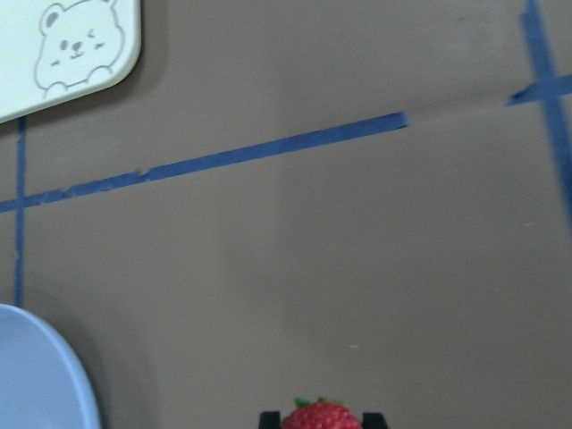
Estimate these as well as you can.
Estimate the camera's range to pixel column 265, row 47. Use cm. 28.0 centimeters.
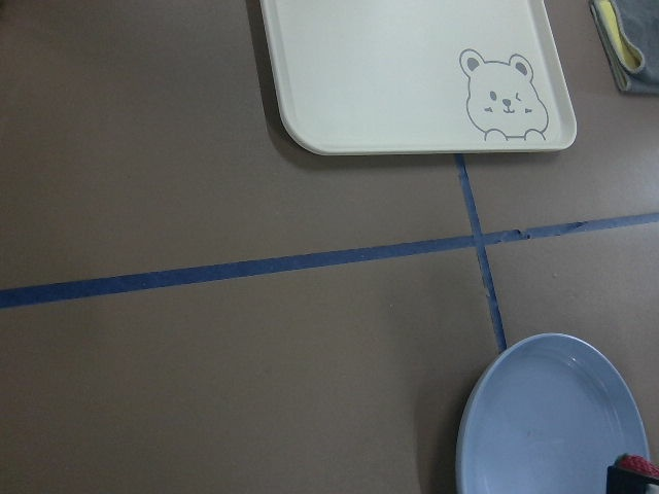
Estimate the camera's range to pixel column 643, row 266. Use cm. 48.8 centimeters.
